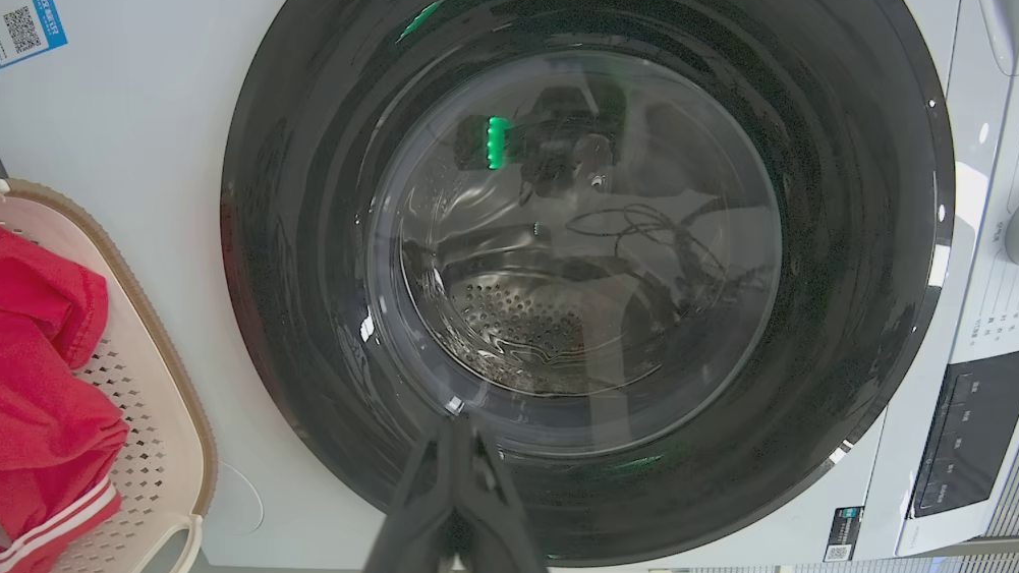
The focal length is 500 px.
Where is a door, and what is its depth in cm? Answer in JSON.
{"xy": [836, 413], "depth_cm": 31.2}
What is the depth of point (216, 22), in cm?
29.3
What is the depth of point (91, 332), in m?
0.350
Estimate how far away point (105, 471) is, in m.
0.337
